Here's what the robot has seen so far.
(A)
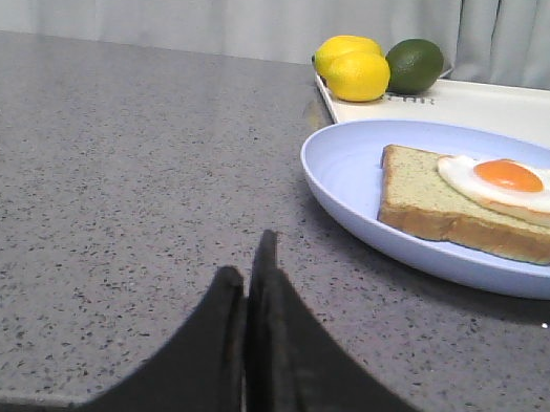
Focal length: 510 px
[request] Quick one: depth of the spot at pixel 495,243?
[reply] ~30.0 cm
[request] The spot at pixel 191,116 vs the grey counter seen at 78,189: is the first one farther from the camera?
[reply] yes
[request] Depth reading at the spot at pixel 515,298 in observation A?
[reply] ~27.6 cm
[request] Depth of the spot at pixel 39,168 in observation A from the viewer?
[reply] ~34.7 cm
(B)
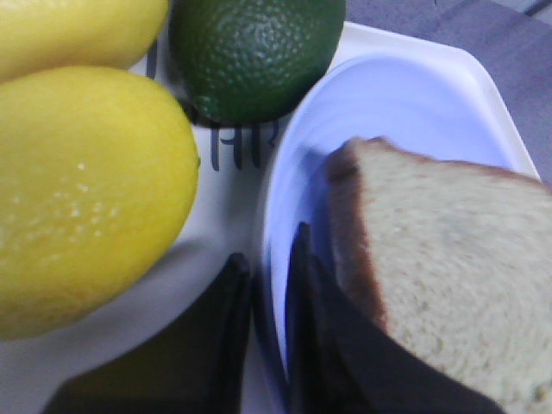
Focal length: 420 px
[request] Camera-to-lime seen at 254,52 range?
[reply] ~14.8 cm
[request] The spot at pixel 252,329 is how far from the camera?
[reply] ~12.2 cm
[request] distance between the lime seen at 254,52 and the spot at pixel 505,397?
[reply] ~14.6 cm
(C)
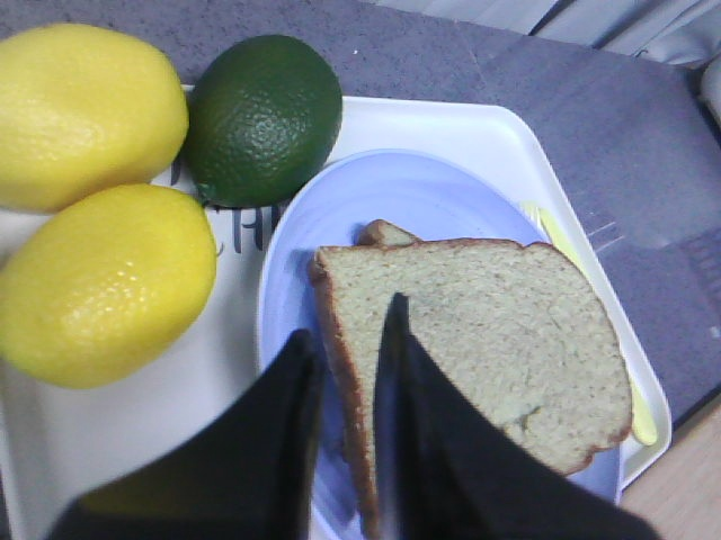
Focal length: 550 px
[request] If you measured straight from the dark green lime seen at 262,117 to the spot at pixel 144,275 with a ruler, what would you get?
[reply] ~8.4 cm
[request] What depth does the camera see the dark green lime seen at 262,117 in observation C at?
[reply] ~22.6 cm
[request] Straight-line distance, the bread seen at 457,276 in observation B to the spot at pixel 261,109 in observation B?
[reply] ~9.5 cm
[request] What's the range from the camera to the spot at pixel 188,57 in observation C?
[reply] ~29.1 cm
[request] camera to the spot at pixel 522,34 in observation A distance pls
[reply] ~75.4 cm
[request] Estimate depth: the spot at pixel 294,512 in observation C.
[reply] ~8.0 cm
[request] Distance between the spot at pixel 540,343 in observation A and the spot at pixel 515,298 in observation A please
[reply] ~3.4 cm
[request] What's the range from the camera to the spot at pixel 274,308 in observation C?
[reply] ~23.8 cm
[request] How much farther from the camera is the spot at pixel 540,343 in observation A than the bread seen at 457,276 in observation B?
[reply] 9.2 cm
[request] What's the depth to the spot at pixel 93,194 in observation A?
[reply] ~32.3 cm
